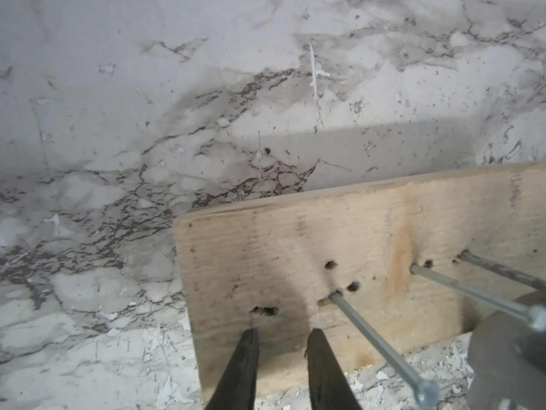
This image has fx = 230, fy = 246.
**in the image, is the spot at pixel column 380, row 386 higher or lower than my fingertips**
In the image, the spot at pixel column 380, row 386 appears lower than the fingertips.

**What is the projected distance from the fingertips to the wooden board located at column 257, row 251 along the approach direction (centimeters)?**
About 0.9 centimeters along the axis.

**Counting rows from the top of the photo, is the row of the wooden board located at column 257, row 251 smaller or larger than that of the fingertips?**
The row number is smaller for the wooden board located at column 257, row 251.

